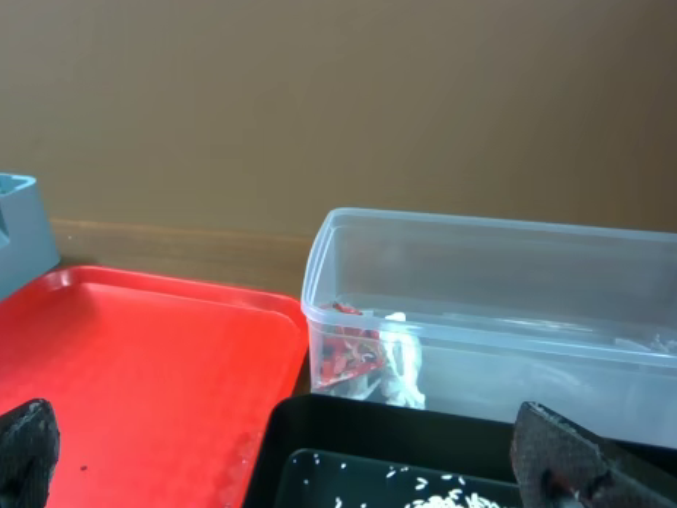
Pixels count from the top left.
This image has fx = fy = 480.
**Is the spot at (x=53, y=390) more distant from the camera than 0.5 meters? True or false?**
False.

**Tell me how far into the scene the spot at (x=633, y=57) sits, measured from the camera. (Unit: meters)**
Around 0.523 meters.

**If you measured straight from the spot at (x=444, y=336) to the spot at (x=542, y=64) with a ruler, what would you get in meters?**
Around 0.390 meters.

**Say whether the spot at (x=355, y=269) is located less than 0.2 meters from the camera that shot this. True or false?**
False.

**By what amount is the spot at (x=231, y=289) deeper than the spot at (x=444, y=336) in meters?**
Around 0.192 meters.

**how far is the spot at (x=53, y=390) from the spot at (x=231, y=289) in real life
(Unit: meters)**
Around 0.182 meters.

